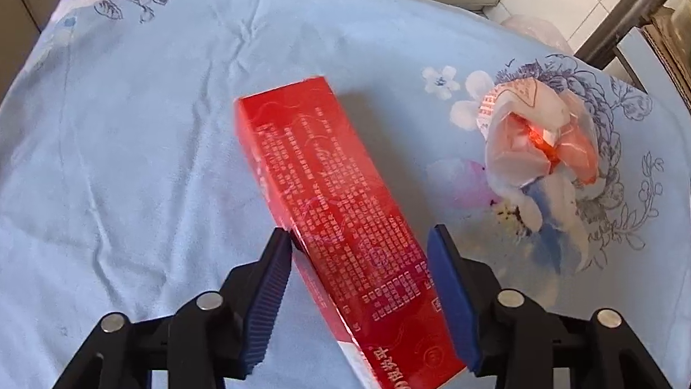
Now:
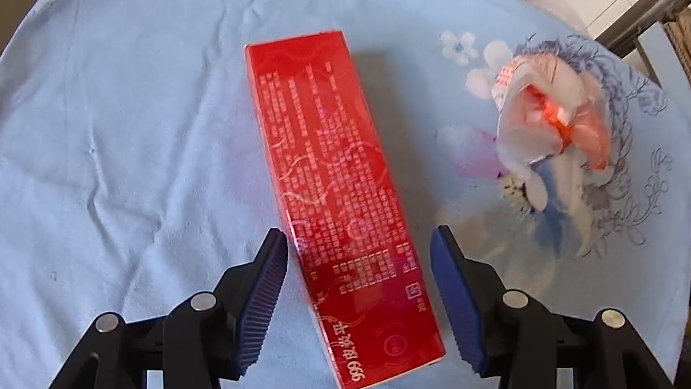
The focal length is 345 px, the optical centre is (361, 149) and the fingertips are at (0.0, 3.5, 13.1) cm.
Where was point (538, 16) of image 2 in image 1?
[515, 41]
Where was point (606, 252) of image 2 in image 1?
[606, 262]
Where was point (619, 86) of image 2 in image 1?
[602, 98]
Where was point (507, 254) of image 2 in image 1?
[508, 277]
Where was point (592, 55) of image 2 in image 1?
[572, 71]
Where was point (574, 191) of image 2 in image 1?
[568, 208]
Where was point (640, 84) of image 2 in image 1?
[623, 92]
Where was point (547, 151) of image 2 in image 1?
[536, 174]
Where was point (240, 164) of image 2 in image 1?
[238, 216]
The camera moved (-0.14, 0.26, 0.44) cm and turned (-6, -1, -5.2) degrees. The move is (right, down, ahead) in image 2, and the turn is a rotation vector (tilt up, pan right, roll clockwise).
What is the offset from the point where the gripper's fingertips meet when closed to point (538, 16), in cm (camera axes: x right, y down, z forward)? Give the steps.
Match in image 1: (515, 41)
Lens distortion: too large to triangulate
Depth by eye ~ 18.3 cm
Right of the camera ~ 11.0 cm
Down from the camera ~ -8.2 cm
Offset = (right, down, depth) - fingertips = (11.0, -8.2, 18.3) - (0.0, 3.5, 13.1) = (11.0, -11.7, 5.2) cm
Between the fingers? no
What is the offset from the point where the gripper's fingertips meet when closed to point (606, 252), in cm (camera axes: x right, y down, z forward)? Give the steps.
Match in image 1: (606, 262)
Lens distortion: too large to triangulate
Depth by eye ~ 16.1 cm
Right of the camera ~ 14.6 cm
Down from the camera ~ 6.1 cm
Offset = (right, down, depth) - fingertips = (14.6, 6.1, 16.1) - (0.0, 3.5, 13.1) = (14.6, 2.6, 3.0) cm
Between the fingers? no
